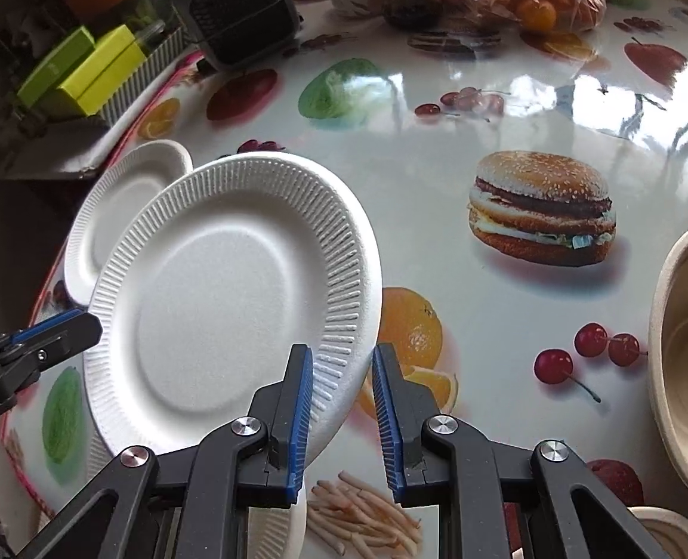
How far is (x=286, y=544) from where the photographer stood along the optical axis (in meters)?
0.140

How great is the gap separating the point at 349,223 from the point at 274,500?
0.343 feet

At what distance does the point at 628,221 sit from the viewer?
0.170m

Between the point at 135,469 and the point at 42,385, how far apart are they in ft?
1.057

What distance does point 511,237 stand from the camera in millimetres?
191

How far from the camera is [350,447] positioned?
170 mm

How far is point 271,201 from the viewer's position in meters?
0.169

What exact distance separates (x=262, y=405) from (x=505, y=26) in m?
0.375

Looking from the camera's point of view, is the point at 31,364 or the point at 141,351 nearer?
the point at 31,364

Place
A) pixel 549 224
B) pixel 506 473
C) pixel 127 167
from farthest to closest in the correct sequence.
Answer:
pixel 127 167 → pixel 549 224 → pixel 506 473

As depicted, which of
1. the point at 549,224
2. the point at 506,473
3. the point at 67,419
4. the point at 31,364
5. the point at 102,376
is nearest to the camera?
the point at 506,473

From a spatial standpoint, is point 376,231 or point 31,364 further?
point 376,231

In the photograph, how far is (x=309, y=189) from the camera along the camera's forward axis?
15.9 cm

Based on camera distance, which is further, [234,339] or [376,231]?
[376,231]

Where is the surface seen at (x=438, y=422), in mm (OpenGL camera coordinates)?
(22, -34, -81)

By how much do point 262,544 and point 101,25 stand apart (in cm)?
82.8

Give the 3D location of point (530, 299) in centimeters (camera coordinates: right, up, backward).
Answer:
(9.7, -1.1, -17.4)

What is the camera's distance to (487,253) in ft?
0.628

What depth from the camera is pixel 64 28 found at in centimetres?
52.3

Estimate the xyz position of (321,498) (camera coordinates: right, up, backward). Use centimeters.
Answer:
(-1.1, -11.0, -16.1)

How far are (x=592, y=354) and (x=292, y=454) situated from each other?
0.513 ft

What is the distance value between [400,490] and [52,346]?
0.553 ft

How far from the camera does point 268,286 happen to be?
0.159 m
